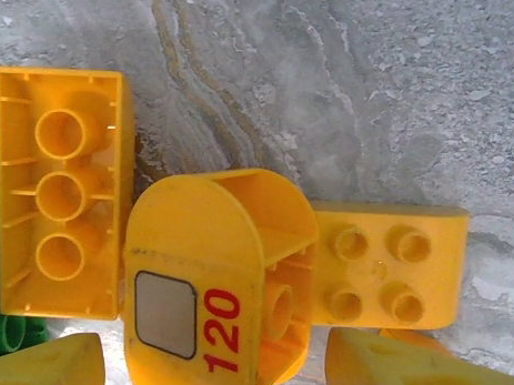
Q: Looking from the camera, where would a wedge on the orange lego near <66, 137> stop it from drifting sideways into the orange-yellow lego near <221, 243>, left or right?
A. left
B. right
A: B
Q: Which way should a wrist camera swing, left or right, to re-center its view from the orange-yellow lego near <221, 243> to the orange lego near <66, 137>?
A. right
B. left
A: B
